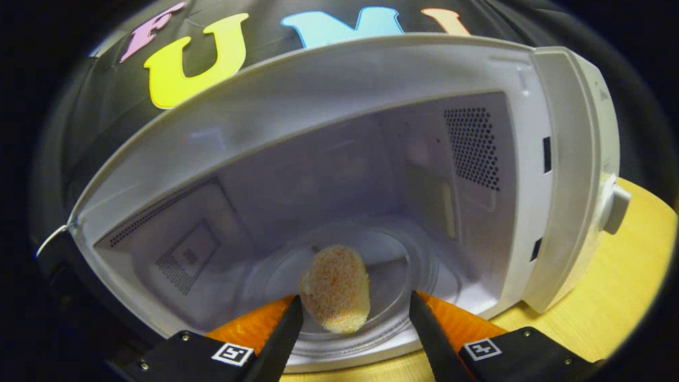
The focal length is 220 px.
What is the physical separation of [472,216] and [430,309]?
0.286ft

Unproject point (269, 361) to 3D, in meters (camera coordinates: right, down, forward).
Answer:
(-0.033, 0.084, 0.064)

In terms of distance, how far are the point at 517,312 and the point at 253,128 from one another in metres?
0.270

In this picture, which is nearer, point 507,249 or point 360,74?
point 360,74

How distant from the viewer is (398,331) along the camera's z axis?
0.139 m

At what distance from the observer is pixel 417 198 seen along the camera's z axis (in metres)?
0.262

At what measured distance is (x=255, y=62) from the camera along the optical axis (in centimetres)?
42.3

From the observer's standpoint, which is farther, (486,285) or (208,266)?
(208,266)

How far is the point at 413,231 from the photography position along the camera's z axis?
266 mm

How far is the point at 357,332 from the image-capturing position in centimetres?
14.9

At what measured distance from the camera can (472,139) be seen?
0.387 feet

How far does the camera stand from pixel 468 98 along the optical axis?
0.103 metres

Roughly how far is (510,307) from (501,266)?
9.4cm

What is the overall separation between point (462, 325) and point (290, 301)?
11.2 cm

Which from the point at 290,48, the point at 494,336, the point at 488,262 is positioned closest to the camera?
the point at 494,336

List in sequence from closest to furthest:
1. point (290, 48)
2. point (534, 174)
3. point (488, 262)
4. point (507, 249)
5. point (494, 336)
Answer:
1. point (494, 336)
2. point (534, 174)
3. point (507, 249)
4. point (488, 262)
5. point (290, 48)

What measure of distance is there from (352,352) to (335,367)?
0.037m

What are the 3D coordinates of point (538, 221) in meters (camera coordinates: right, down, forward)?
(0.126, 0.019, 0.094)

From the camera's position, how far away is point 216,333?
0.075 m

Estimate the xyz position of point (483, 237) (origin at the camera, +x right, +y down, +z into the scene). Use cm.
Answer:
(10.9, 3.8, 13.6)

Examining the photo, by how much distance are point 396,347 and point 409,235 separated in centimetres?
16.2

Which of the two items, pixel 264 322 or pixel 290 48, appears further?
pixel 290 48

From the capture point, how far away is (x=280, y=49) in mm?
425
